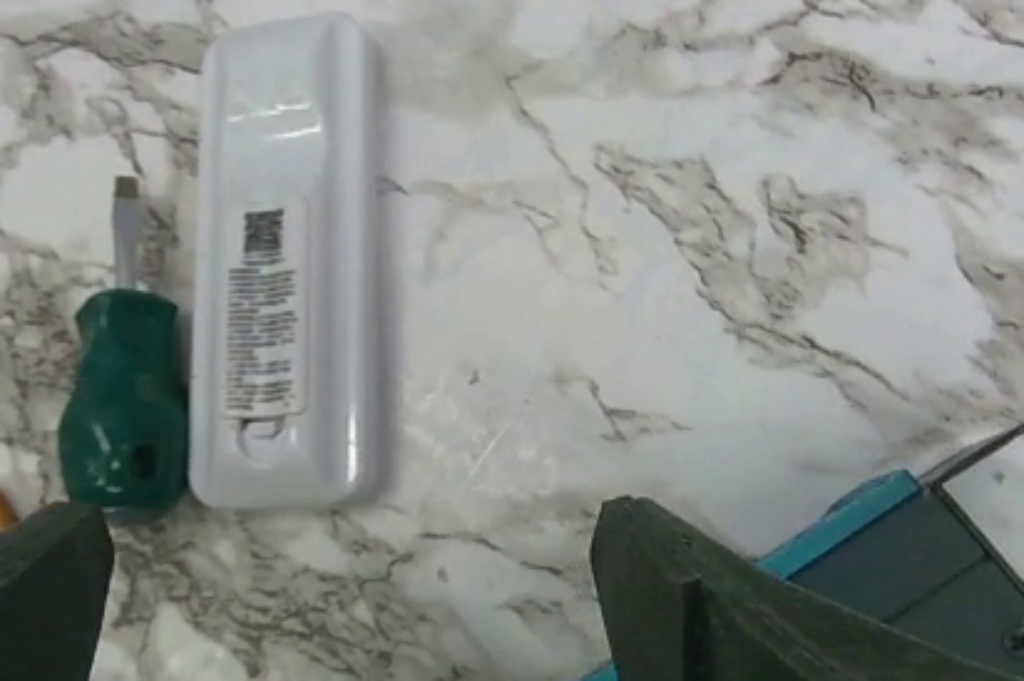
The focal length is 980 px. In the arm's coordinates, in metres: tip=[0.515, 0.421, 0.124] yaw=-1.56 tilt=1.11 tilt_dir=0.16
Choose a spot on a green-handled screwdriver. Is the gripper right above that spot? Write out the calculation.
Green-handled screwdriver: pixel (125, 421)
Where the gripper would land: (483, 550)
Gap right in the picture ~ -0.084 m
Gap up in the picture ~ 0.032 m
Picture right, in the arm's axes = (cos(yaw), sin(yaw)) = (cos(-1.56), sin(-1.56)) = (0.011, -1.000)
Picture up, in the arm's axes = (-sin(yaw), cos(yaw)) = (1.000, 0.011)
Move = gap right * picture right + gap up * picture up = -0.084 * (0.011, -1.000) + 0.032 * (1.000, 0.011) = (0.031, 0.084) m
New position = tip + move = (0.515, 0.421) + (0.031, 0.084) = (0.546, 0.505) m
Distance to move = sqrt(0.031**2 + 0.084**2) = 0.090 m
Lined up (within 0.02 m)? 0.090 >= 0.02, so no
